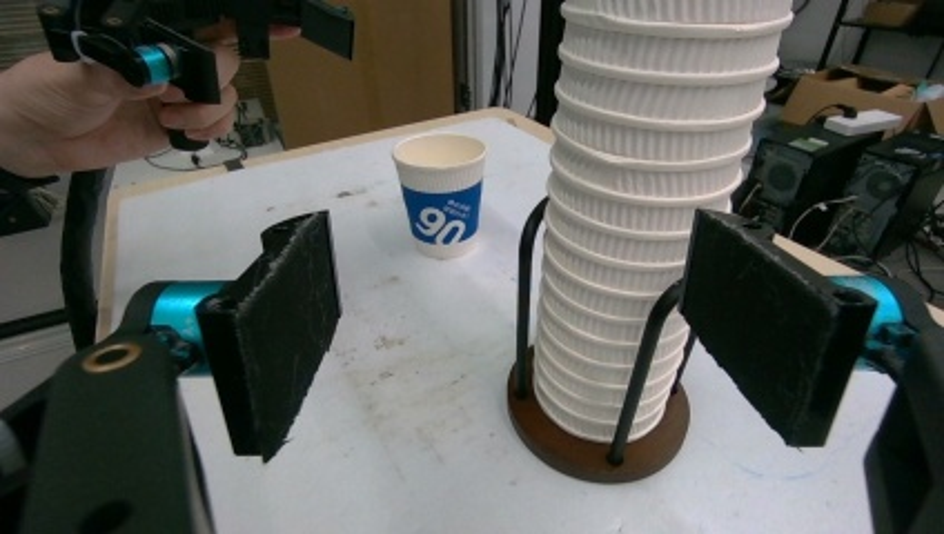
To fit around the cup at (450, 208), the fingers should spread 6.3 cm.
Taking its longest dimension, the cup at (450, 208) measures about 10.8 cm.
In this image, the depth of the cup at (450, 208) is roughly 39.7 cm.
